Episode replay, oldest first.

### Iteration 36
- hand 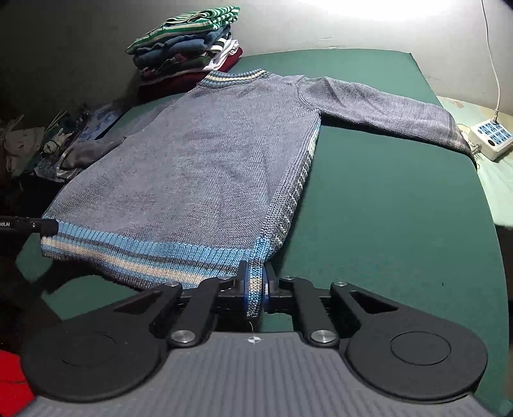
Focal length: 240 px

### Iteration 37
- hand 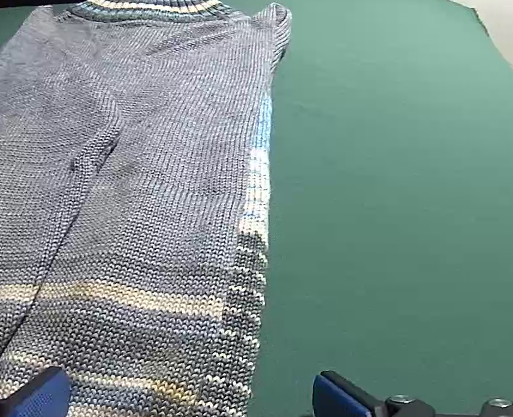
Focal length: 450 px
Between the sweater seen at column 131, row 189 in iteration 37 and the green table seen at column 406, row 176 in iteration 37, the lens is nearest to the sweater.
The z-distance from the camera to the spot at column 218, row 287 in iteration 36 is ninety-three millimetres.
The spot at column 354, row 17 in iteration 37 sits four hundred eighty millimetres from the camera.
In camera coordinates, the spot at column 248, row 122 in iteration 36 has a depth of three hundred thirty-seven millimetres.
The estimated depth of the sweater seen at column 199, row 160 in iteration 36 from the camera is two hundred ninety-seven millimetres.
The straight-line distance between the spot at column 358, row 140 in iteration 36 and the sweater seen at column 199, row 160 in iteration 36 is two hundred nine millimetres.
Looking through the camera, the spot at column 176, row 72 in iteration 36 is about five hundred six millimetres away.
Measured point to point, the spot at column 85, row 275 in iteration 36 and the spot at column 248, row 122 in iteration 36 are three hundred seven millimetres apart.
